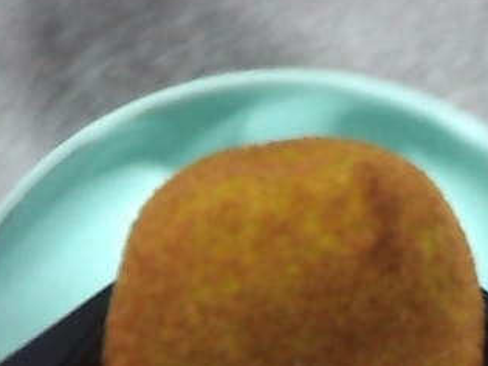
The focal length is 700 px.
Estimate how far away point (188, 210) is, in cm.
9.1
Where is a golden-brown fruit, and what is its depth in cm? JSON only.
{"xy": [298, 320], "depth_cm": 8.4}
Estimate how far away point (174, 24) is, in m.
0.169
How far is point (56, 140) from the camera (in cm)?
17.6
